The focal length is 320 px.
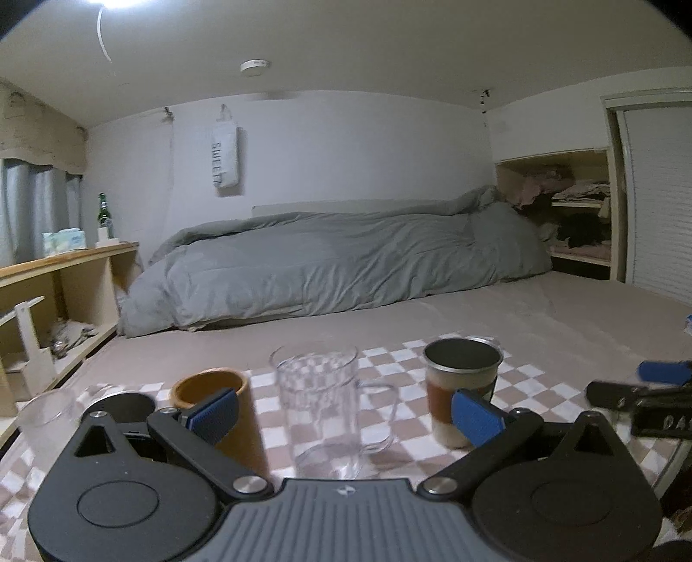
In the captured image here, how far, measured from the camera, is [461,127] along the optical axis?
1.531 m

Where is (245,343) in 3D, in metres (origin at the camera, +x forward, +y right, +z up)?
(0.900, -0.288, -0.083)

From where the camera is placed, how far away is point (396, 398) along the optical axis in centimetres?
42.5

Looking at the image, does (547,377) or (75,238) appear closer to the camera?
(547,377)

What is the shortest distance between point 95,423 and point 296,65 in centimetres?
142.0

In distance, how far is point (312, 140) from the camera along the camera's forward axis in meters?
1.367

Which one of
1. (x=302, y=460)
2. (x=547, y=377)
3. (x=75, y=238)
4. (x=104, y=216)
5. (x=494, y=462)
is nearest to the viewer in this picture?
(x=494, y=462)

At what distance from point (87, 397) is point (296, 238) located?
95.4 centimetres

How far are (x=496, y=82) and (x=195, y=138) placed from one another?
4.783 feet

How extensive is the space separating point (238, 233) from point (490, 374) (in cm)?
125.1

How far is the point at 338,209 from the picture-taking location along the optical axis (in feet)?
4.823

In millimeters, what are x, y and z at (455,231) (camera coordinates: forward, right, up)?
(1434, 522, 397)

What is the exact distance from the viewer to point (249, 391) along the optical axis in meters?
0.254

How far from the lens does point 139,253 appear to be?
1273mm

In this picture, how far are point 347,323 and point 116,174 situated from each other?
1306mm

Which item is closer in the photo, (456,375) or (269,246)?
(456,375)

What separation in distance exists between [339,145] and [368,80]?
366 millimetres

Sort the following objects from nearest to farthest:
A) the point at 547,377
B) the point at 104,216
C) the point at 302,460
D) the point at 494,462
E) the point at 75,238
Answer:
the point at 494,462, the point at 302,460, the point at 547,377, the point at 75,238, the point at 104,216

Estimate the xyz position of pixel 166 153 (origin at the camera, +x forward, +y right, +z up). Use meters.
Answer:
(1.191, -0.831, 0.748)

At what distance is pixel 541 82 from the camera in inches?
40.31

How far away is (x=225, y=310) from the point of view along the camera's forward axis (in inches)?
40.12

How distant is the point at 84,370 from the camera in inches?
25.51

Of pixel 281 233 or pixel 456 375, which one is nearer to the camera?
pixel 456 375
